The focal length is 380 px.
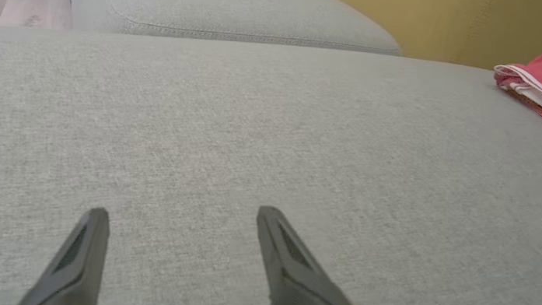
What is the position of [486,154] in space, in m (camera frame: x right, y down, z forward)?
(0.147, 0.003, 0.305)

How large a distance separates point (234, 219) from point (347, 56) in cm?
31.2

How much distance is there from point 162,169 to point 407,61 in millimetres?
400

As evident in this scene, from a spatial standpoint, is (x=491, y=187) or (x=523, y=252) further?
(x=491, y=187)

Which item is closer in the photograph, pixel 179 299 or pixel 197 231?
pixel 179 299

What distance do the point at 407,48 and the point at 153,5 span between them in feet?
1.673

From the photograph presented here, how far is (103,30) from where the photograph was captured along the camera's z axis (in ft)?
1.859

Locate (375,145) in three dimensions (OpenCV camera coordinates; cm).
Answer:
(6.4, -0.3, 26.4)

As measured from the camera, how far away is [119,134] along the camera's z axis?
0.194 meters

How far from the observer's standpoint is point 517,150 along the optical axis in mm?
330

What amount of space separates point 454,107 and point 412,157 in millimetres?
132

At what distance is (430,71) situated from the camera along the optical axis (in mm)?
482

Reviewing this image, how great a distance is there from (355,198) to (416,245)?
0.036m

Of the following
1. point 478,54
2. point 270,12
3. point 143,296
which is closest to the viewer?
point 143,296

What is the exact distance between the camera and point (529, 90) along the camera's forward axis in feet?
1.499

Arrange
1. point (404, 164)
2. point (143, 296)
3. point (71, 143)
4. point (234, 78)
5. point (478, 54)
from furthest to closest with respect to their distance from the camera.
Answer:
point (478, 54)
point (234, 78)
point (404, 164)
point (71, 143)
point (143, 296)

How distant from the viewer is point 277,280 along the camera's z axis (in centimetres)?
8.4

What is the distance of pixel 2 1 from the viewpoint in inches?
53.58

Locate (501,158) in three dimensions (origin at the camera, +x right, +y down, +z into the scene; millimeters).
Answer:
(158, 5, 306)

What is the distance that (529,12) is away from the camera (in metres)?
0.754

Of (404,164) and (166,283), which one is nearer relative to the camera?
(166,283)

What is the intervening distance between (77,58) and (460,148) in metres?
0.279

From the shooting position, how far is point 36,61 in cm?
24.2
